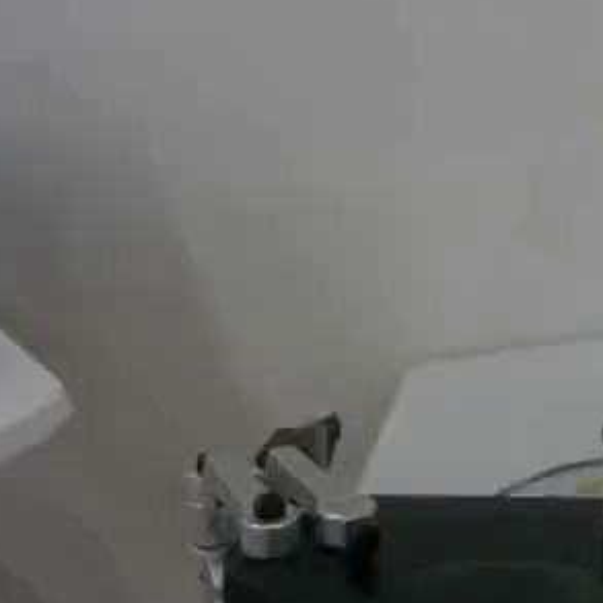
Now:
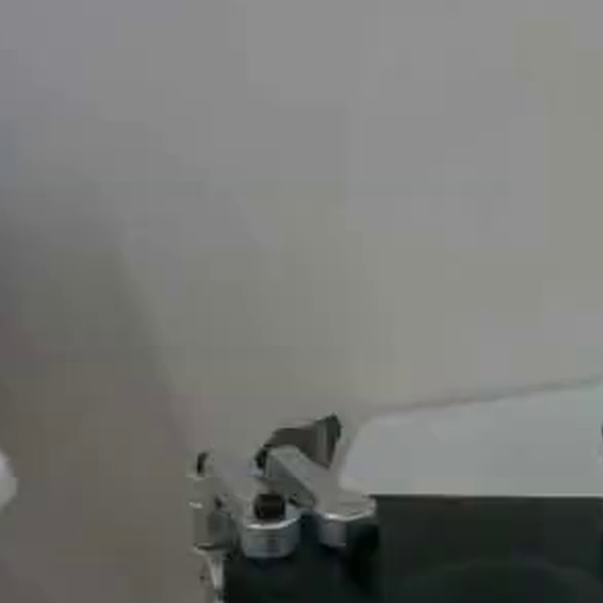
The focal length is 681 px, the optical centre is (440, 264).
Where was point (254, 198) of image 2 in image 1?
[298, 137]
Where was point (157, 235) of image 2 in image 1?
[202, 176]
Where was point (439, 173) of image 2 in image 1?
[489, 108]
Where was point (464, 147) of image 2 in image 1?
[515, 79]
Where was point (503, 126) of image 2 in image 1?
[557, 56]
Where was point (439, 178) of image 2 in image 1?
[489, 112]
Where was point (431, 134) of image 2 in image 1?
[481, 66]
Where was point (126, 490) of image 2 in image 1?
[176, 432]
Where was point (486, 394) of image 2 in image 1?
[535, 338]
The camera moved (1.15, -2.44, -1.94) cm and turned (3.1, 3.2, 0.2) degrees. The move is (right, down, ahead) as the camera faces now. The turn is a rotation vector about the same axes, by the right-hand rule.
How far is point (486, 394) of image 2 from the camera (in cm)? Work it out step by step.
Same point in image 1: (535, 338)
Lens distortion: small
Without the rotation = (535, 338) rotated by (-3.1, -3.2, -0.2) degrees = (497, 375)
Disparity in y = 375 − 394 = -19 px
Pixels from centre = 375 − 264 = 111 px
Depth = (focal length × move down − pixels from centre × move ahead) / disparity = (681 × (-2.44) − 111 × (-1.94)) / (-19) = (-1661.64 − (-215.34)) / (-19) = -1446.3 / (-19) = 76.1 cm
